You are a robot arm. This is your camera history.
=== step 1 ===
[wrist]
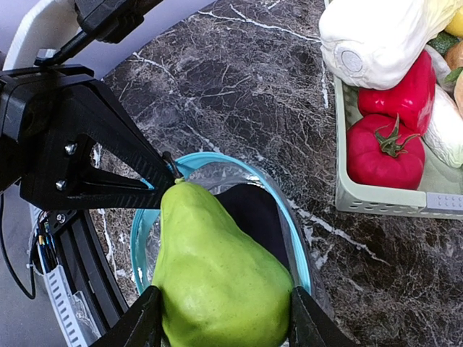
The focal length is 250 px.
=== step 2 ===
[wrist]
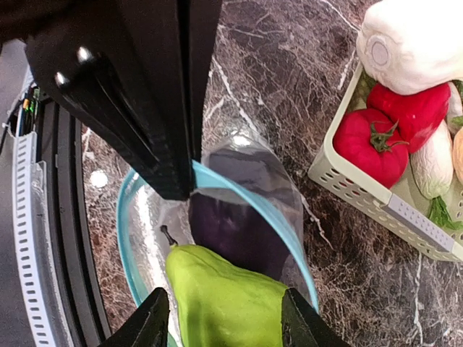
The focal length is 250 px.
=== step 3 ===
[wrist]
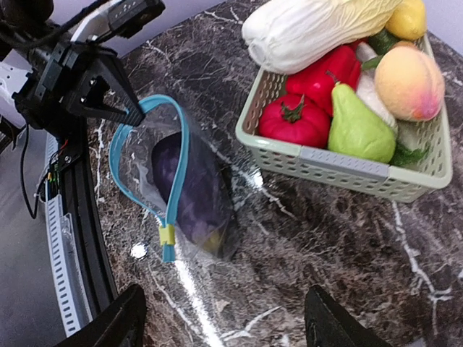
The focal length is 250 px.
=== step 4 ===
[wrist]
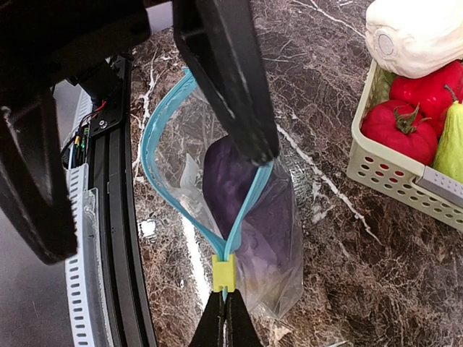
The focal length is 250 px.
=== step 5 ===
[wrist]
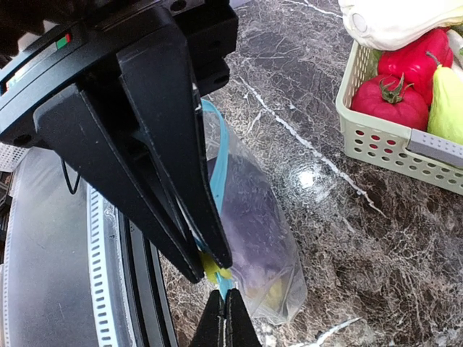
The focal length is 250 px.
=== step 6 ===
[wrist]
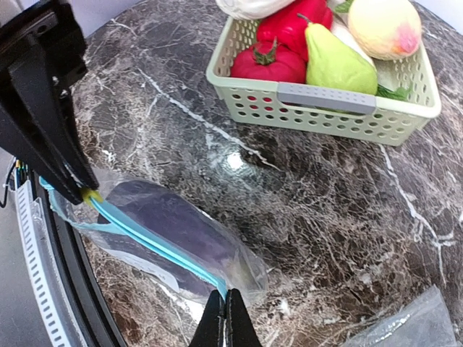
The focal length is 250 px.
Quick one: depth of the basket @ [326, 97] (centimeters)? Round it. About 17 centimeters.
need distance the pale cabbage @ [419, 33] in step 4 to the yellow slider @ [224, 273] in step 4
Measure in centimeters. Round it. About 21 centimeters.
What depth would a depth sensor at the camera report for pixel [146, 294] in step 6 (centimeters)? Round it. About 23 centimeters.
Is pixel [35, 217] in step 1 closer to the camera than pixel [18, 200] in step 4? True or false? False.
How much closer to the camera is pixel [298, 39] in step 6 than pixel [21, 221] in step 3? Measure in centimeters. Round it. 18 centimeters.
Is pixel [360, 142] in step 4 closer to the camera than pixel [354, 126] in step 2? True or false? True.
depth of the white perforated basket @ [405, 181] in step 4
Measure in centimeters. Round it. About 17 centimeters.
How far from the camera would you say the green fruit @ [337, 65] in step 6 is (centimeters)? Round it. About 18 centimeters.
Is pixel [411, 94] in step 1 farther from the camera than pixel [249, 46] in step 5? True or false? False.
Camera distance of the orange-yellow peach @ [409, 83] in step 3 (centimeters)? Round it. About 17 centimeters.
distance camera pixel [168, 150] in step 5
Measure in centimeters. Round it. About 7 centimeters.
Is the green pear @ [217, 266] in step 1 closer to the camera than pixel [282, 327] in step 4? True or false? True.
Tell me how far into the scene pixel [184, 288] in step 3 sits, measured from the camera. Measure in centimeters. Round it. About 26 centimeters.
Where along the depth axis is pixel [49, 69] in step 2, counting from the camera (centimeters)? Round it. About 7 centimeters.
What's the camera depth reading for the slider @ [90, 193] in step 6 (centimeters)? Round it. About 12 centimeters.
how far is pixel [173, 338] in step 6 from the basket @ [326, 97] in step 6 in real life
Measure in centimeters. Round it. About 26 centimeters.
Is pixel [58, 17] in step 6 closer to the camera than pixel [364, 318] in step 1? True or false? True.
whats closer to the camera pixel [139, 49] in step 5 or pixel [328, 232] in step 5 Pixel [139, 49] in step 5.
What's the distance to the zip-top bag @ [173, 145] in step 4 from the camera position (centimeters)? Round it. About 31 centimeters.
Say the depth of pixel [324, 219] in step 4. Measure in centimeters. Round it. About 22 centimeters.
